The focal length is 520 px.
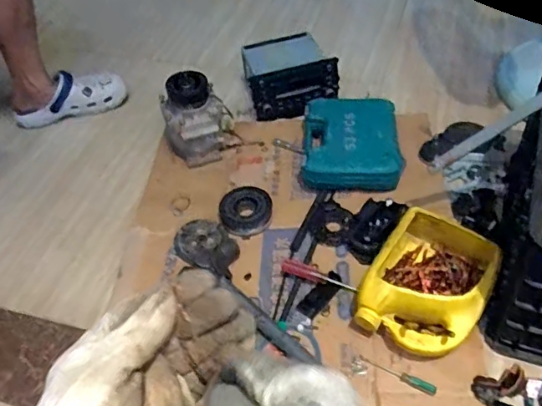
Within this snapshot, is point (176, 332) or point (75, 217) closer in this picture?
point (176, 332)

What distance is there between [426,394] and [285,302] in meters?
0.274

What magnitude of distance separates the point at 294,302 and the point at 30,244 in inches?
22.97

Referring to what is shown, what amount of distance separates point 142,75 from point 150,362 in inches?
51.09

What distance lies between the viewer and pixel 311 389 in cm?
28.4

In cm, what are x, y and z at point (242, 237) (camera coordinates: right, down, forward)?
(-5.6, 6.8, 102.2)

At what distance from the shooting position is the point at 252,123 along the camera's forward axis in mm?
1284

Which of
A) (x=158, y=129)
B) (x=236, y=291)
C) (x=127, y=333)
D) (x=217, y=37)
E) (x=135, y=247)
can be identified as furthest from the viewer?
(x=217, y=37)

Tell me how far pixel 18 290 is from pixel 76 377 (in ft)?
2.712

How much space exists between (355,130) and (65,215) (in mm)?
656

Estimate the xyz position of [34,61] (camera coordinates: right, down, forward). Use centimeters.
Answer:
(-59.3, -35.6, 132.7)

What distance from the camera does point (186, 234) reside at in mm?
1021

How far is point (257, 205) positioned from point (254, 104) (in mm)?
337

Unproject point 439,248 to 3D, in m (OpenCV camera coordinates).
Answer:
(0.303, 0.082, 0.928)

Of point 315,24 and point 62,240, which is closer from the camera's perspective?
point 62,240

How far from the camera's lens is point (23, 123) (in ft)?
4.328

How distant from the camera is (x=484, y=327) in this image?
0.847m

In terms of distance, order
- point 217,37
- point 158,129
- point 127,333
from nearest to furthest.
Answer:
point 127,333 < point 158,129 < point 217,37

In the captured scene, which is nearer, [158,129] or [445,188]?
[445,188]

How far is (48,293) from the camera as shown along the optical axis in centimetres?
103.4

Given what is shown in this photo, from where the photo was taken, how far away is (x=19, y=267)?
1066 millimetres

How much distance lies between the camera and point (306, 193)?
1079 millimetres

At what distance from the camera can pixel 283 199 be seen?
42.01 inches
